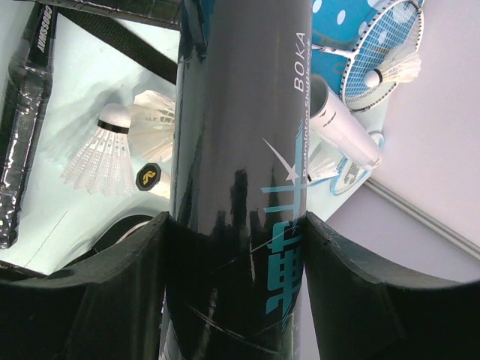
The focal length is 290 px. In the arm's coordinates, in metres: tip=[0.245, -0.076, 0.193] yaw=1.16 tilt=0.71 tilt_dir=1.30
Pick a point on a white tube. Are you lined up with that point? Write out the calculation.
White tube: at (332, 120)
Spot straight below the gripper: (100, 86)
Offset right in the picture ≈ 0.266 m
Offset up in the picture ≈ -0.115 m
Picture right, in the arm's axes = (cos(yaw), sin(yaw)) = (cos(1.16), sin(1.16)) = (0.399, 0.917)
Picture up, in the arm's axes = (-sin(yaw), cos(yaw)) = (-0.917, 0.399)
Move = offset right * picture right + offset up * picture up = 0.266 * (0.399, 0.917) + (-0.115) * (-0.917, 0.399) = (0.212, 0.198) m
Goal = tip + move = (0.245, -0.076) + (0.212, 0.198) = (0.457, 0.122) m
Distance to move = sqrt(0.212^2 + 0.198^2) = 0.290 m
Lined up (within 0.02 m)? 0.290 >= 0.02, so no
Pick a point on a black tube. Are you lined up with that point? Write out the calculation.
Black tube: at (238, 187)
Spot straight below the gripper: (100, 86)
Offset right in the picture ≈ -0.010 m (measured parallel to the ground, though from here the point appears right of the landing spot)
Offset up in the picture ≈ 0.038 m (measured parallel to the ground, though from here the point appears below the landing spot)
Picture right, in the arm's axes = (cos(yaw), sin(yaw)) = (cos(1.16), sin(1.16)) = (0.399, 0.917)
Picture up, in the arm's axes = (-sin(yaw), cos(yaw)) = (-0.917, 0.399)
Move = offset right * picture right + offset up * picture up = -0.010 * (0.399, 0.917) + 0.038 * (-0.917, 0.399) = (-0.039, 0.006) m
Goal = tip + move = (0.245, -0.076) + (-0.039, 0.006) = (0.206, -0.070) m
Distance to move = sqrt((-0.039)^2 + 0.006^2) = 0.039 m
Lined up (within 0.02 m)? 0.039 >= 0.02, so no
